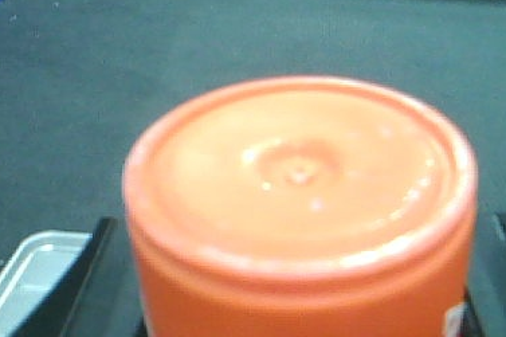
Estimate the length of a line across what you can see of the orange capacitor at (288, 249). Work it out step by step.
True span: about 3.9 cm
Edge pixels: (132, 249), (470, 249)
Apparent span = 470 - 132 = 338 px
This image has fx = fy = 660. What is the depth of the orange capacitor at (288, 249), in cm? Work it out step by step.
Distance from the camera = focal length * true span / apparent span = 660 * 3.9 / 338 = 7.6 cm
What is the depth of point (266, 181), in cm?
8.2
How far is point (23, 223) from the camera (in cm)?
49.9
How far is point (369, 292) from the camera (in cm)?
6.3
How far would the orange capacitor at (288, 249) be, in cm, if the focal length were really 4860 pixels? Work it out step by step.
Distance from the camera = focal length * true span / apparent span = 4860 * 3.9 / 338 = 56.1 cm
